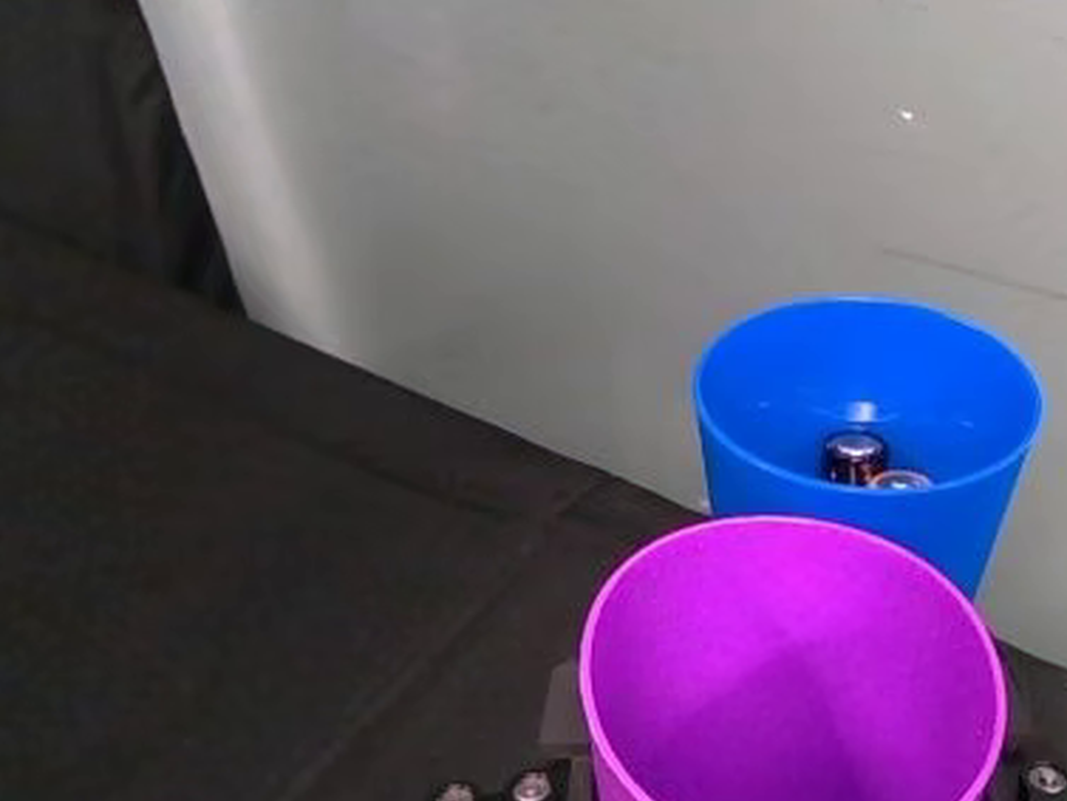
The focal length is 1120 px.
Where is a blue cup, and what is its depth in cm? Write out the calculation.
Position in the image: (793, 375)
Edge pixels: (696, 370), (1016, 473)
Apparent size = √((1016 − 696)² + (473 − 370)²) = 336 px
Real size ≈ 6.3 cm
Distance = focal length × real size ÷ apparent size = 1120 × 6.3 ÷ 336 = 21.0 cm
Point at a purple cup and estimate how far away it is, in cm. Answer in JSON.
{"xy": [793, 686], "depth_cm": 14.8}
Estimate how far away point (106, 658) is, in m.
0.379
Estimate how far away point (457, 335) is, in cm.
97.1
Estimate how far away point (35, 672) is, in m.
0.373
